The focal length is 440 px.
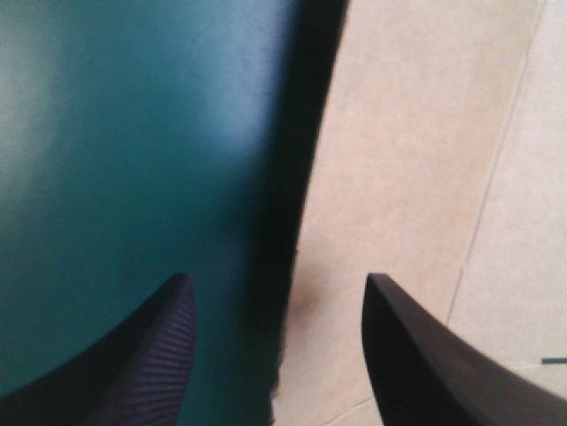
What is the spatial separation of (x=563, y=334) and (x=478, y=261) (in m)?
0.071

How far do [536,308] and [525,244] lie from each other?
36mm

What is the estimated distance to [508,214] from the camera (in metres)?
0.199

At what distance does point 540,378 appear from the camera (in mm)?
228

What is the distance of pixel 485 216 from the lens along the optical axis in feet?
0.639

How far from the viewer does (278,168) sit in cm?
16.0

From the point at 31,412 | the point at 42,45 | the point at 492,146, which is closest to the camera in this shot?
the point at 31,412

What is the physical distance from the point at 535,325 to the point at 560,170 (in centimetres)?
7.7

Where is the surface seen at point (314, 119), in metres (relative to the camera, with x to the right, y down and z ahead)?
(0.012, -0.026, 0.158)

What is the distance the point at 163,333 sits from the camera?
8.9 centimetres

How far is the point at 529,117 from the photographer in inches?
7.46

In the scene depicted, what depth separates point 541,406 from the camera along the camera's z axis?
0.206 feet

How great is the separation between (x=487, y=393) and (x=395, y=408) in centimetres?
3.2

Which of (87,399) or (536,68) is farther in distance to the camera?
(536,68)

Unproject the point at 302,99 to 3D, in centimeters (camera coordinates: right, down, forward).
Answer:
(0.8, -3.2, 15.5)

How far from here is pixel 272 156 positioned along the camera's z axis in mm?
158

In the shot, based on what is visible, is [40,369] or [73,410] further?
[40,369]

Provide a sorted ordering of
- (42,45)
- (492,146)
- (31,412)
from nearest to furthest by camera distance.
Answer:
(31,412), (42,45), (492,146)

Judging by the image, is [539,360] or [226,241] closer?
[226,241]

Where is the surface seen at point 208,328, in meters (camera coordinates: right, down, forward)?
(-0.027, 0.053, 0.168)

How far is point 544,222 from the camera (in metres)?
0.204

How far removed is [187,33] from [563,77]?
158mm

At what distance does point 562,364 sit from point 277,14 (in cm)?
22.5
